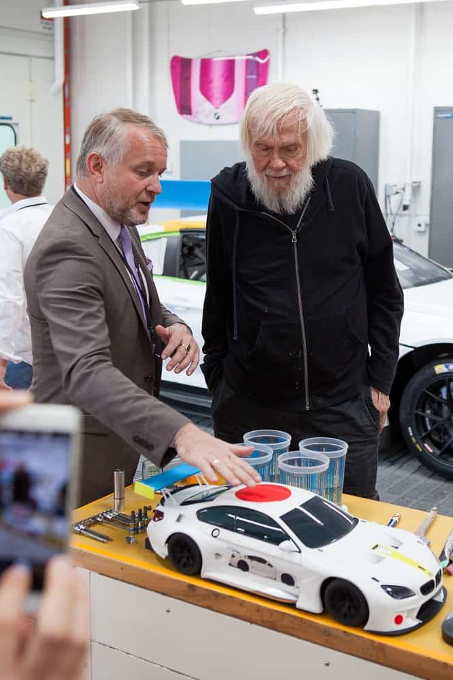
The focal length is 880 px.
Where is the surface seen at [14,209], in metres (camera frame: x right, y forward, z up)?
(-0.92, 3.81, 0.56)

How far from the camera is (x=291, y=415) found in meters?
2.53

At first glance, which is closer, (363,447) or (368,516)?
(368,516)

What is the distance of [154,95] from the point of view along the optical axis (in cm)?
1020

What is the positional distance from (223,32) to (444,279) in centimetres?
524

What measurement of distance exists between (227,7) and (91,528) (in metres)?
8.32

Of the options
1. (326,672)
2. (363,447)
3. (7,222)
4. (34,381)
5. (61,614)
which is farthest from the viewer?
(7,222)

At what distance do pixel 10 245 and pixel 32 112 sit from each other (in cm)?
761

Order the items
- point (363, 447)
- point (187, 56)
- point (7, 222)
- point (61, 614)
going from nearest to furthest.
point (61, 614)
point (363, 447)
point (7, 222)
point (187, 56)

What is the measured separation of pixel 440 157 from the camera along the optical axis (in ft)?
24.7

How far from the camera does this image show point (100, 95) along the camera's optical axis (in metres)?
10.8

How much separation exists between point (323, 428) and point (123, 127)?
101cm

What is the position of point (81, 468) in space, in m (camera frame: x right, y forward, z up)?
(-0.37, 2.24, -0.33)

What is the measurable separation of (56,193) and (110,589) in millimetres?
9649

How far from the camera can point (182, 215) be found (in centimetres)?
637

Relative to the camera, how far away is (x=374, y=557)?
1.70 m

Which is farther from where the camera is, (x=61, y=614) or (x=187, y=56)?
(x=187, y=56)

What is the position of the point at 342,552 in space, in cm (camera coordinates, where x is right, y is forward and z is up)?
(22, 170, -41)

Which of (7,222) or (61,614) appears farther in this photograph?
(7,222)

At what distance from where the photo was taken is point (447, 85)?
7946 mm

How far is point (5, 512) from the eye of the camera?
0.72 meters

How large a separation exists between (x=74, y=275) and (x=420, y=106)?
22.4ft

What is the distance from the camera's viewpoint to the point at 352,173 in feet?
8.33
